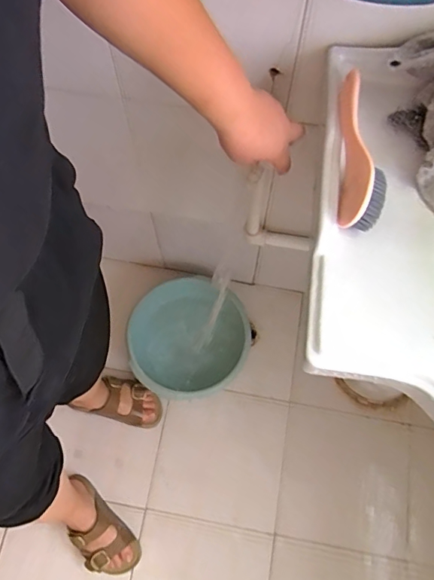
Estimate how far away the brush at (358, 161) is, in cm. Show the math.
Opposite edges: (357, 69), (356, 229)
True size across the line of sight ≈ 16.9 cm
Size in pixels = sqrt((357 - 356)^2 + (229 - 69)^2) = 160 px
Focal length ≈ 460 px
Distance = focal length * true size / size in pixels = 460 * 16.9 / 160 = 48.6 cm
